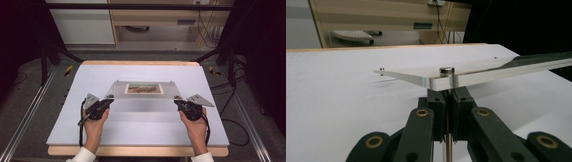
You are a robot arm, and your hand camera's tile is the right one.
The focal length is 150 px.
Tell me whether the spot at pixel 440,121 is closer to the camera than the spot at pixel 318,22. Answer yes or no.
Yes.
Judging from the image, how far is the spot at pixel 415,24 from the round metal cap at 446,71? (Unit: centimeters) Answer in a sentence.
It's about 145.3 cm.
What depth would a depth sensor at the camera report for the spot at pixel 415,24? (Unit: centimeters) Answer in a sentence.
It's roughly 143.5 cm from the lens.
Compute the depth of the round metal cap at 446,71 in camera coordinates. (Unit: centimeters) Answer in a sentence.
The depth is 9.7 cm.
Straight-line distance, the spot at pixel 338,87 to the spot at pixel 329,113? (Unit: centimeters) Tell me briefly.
Best guess: 6.2 cm.
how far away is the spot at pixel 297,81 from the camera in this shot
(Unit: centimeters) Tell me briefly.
Close to 25.6 cm.
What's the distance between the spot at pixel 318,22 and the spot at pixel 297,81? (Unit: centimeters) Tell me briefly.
Best guess: 111.1 cm.
